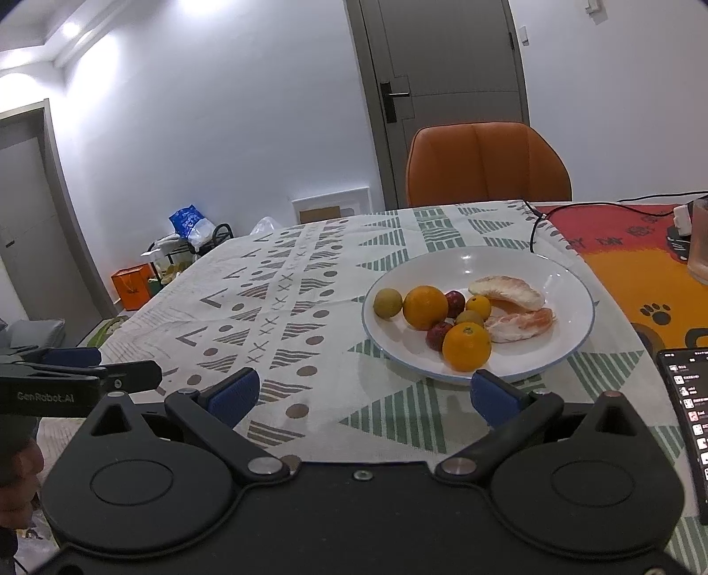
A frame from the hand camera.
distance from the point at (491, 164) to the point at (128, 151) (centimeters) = 231
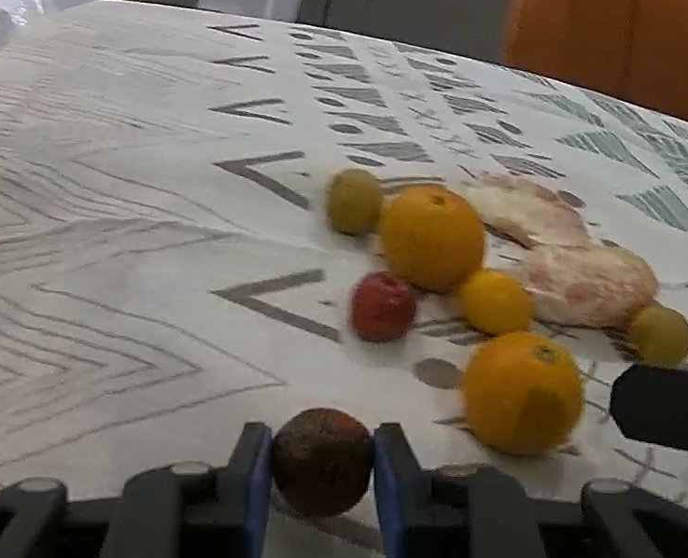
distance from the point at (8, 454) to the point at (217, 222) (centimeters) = 13
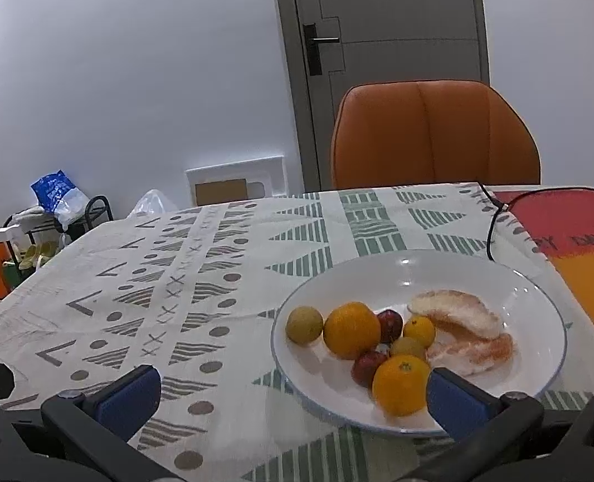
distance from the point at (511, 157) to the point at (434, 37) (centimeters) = 104
